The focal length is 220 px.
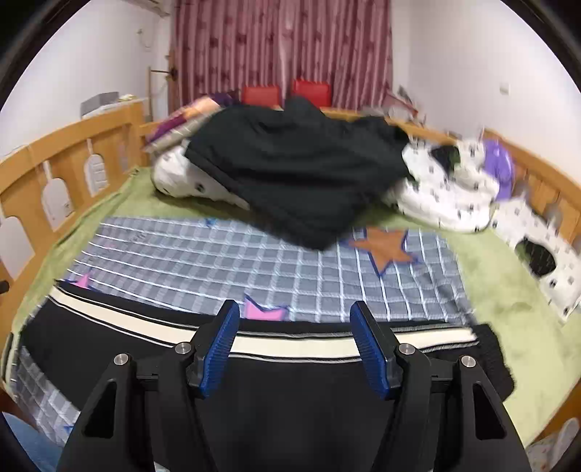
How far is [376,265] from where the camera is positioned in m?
0.461

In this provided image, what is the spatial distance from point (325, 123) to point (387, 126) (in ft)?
1.035

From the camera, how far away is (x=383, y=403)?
226 mm

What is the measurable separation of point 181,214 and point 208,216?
3.94 inches

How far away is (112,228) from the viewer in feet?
1.658

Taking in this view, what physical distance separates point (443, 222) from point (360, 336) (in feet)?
2.265

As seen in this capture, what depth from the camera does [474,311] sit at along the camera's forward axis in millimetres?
317

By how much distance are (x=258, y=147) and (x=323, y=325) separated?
0.411 m

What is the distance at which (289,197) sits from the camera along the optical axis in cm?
48.0

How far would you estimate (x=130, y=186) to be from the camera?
797 mm

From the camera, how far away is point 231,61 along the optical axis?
5.144 feet

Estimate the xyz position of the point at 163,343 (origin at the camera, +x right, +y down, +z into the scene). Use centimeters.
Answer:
(-20.2, 14.7, 28.0)

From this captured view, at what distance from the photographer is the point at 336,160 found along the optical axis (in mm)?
470

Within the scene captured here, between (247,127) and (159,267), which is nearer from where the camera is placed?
(159,267)

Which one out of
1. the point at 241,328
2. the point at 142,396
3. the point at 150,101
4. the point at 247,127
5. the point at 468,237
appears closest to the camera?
the point at 142,396

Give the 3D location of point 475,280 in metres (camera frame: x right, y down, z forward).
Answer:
(0.452, 0.083, 0.424)

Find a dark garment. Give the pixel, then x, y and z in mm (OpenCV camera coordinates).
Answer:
(291, 174), at (-8, -160, 476)
